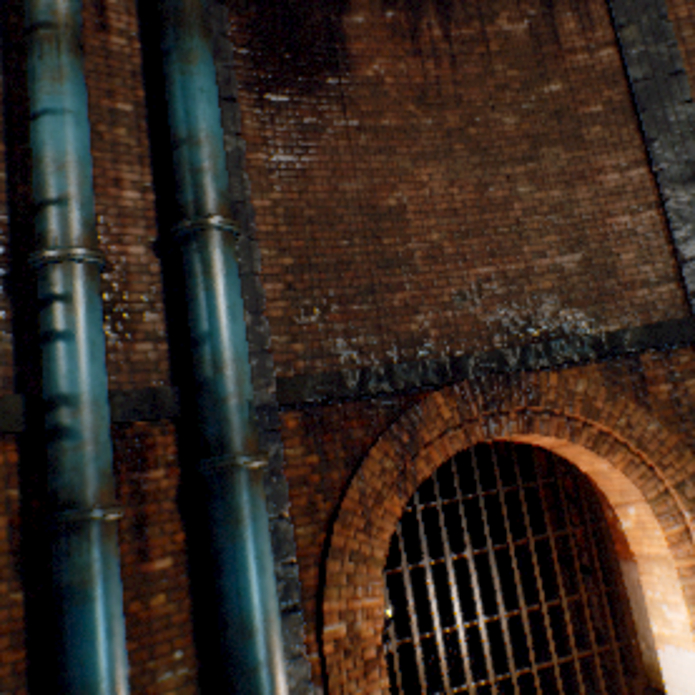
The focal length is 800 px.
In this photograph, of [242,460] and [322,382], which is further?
[322,382]

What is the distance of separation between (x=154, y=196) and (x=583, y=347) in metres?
4.85

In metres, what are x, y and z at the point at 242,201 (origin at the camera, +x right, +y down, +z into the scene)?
(-1.03, -1.51, 8.21)

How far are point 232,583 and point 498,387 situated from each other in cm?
341

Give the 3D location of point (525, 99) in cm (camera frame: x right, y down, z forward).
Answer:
(223, -311, 949)

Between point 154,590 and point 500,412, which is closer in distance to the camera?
point 154,590

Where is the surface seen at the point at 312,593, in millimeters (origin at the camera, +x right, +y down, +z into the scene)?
(-264, 2221, 7927)

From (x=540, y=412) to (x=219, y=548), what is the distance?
374 cm

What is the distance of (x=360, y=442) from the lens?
841 cm

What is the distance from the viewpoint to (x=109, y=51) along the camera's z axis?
26.1 ft

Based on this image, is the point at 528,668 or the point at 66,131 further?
the point at 528,668

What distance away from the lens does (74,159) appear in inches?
269

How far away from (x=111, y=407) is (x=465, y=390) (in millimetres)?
3556

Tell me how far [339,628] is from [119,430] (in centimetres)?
269

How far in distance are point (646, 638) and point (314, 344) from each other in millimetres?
6434

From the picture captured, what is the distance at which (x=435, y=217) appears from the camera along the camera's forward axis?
9133 millimetres

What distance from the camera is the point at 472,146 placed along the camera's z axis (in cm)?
936

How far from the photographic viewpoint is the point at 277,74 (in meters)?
8.92

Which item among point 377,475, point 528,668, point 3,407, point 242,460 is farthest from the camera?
point 528,668

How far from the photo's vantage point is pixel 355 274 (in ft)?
28.8

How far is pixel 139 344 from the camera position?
24.8ft

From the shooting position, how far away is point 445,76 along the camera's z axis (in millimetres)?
9491

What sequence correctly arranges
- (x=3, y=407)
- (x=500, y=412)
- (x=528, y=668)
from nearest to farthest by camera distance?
(x=3, y=407) → (x=500, y=412) → (x=528, y=668)
